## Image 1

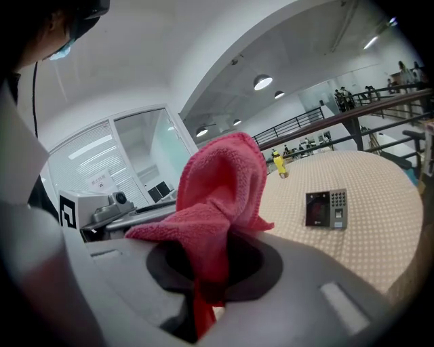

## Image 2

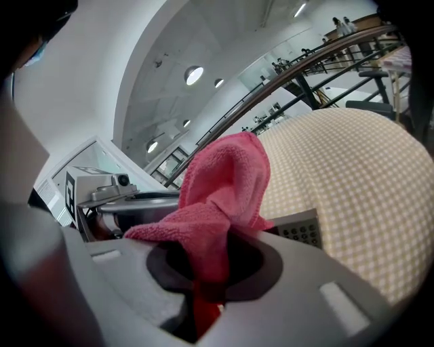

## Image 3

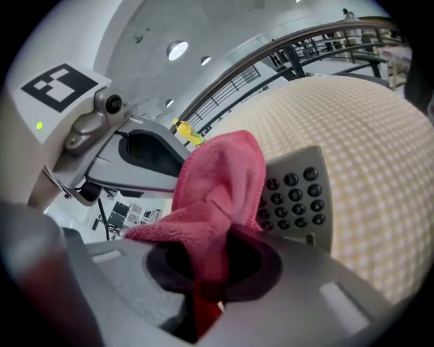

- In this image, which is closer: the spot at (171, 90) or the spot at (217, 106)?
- the spot at (171, 90)
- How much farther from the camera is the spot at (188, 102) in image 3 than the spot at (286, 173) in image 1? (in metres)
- 4.92 meters
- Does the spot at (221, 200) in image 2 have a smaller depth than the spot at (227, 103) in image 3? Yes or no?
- yes
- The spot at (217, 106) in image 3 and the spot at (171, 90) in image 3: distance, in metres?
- 2.89 meters
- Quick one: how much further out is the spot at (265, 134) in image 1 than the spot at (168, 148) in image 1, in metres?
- 4.75 meters
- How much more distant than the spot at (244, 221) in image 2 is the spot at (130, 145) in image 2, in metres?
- 3.71 meters
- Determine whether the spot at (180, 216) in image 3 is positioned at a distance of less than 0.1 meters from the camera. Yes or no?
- yes
